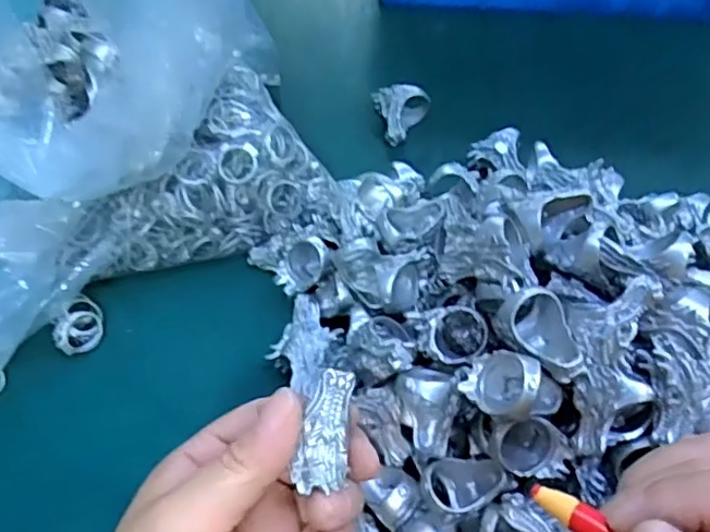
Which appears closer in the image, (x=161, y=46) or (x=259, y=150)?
(x=161, y=46)

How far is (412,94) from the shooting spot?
43.7 cm

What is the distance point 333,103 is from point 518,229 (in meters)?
0.24

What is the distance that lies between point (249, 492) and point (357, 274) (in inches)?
5.40

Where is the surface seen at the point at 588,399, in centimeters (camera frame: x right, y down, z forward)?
(8.9, 5.1, 25.5)

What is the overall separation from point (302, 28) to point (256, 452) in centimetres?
38.0

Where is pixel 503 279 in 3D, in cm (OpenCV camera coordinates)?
(6.1, 0.6, 27.4)

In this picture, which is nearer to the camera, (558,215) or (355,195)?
(558,215)

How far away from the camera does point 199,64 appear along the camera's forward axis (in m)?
0.33

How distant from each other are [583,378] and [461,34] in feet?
1.10

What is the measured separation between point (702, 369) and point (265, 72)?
0.34 meters

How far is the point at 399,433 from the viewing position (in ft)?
0.94

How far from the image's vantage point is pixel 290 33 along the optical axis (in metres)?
0.50

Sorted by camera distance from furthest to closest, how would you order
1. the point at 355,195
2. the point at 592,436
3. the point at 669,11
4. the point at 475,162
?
the point at 669,11 > the point at 475,162 > the point at 355,195 > the point at 592,436

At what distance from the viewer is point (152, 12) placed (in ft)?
1.05

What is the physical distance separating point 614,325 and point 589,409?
3.3 centimetres

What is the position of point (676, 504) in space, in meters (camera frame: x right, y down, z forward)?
(0.086, 0.063, 0.178)

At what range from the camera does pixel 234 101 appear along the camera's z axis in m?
0.36

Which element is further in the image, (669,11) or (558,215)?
(669,11)

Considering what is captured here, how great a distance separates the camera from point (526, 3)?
51.6 cm

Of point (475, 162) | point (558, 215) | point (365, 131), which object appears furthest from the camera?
point (365, 131)

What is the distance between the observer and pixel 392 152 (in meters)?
0.44

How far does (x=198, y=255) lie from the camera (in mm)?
375
